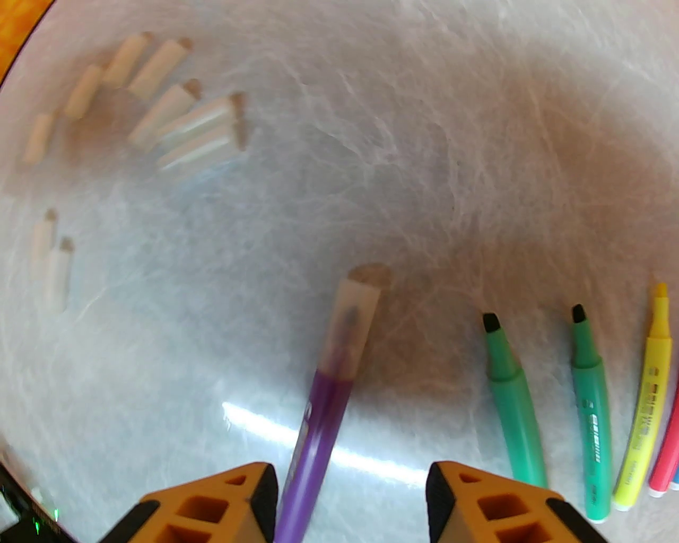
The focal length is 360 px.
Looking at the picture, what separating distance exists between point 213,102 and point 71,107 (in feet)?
0.43

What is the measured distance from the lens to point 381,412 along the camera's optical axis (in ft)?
0.46

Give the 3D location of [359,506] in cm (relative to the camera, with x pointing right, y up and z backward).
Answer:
(0.8, -9.9, -14.2)

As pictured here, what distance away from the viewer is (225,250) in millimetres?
146

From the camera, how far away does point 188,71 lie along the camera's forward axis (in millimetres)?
149

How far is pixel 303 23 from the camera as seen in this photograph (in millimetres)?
142

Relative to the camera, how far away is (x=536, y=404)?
13.3cm

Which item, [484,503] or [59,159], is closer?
[484,503]

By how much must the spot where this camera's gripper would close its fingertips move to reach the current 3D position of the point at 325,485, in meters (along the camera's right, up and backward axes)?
(-0.009, -0.038, -0.053)

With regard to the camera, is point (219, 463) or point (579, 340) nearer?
point (579, 340)

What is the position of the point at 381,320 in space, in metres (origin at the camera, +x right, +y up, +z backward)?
(0.016, -0.011, -0.140)

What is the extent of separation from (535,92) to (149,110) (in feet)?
0.65

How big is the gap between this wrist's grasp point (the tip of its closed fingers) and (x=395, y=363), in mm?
57

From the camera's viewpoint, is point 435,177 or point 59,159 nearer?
point 435,177

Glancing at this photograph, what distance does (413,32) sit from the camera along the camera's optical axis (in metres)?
0.14

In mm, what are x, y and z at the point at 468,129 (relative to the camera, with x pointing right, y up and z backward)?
(55, 70, -135)

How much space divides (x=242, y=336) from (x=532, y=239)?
129mm

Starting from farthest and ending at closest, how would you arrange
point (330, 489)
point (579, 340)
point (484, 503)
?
point (330, 489) > point (579, 340) > point (484, 503)

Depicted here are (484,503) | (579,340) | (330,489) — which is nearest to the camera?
(484,503)

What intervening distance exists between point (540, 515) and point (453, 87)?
0.531 ft

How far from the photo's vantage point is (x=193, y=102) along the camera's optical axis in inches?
5.84

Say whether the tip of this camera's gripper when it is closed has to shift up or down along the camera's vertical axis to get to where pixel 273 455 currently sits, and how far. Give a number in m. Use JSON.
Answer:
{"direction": "down", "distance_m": 0.025}

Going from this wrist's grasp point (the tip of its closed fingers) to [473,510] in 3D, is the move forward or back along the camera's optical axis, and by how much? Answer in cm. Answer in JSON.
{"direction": "back", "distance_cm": 2.7}

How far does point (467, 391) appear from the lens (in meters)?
0.14

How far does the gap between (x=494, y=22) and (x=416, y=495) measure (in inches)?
9.43

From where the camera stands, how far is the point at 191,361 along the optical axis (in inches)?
5.86

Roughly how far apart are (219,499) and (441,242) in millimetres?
118
